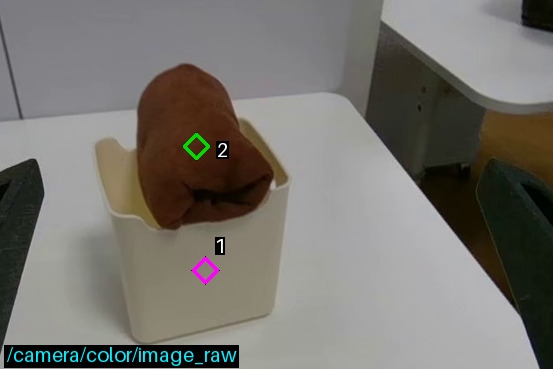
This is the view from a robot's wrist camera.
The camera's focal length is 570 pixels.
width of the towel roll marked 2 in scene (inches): 3
